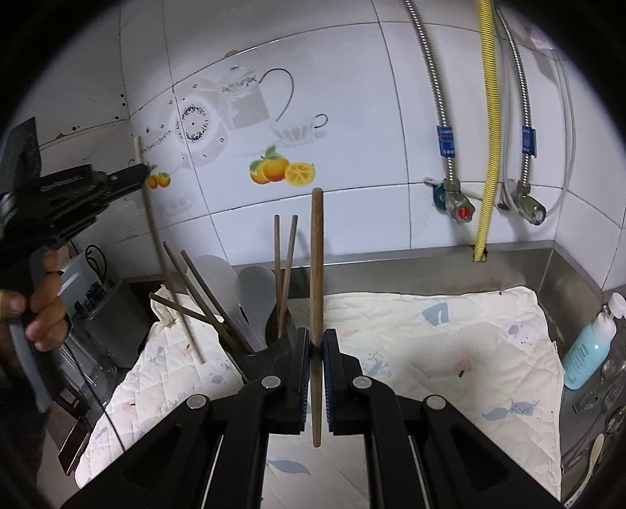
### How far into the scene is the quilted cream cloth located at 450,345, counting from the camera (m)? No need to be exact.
0.32 m

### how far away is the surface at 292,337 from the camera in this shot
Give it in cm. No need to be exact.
30 cm

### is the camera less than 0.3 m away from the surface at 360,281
nope

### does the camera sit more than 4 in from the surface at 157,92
yep

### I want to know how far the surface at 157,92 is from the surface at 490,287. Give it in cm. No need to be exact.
69 cm

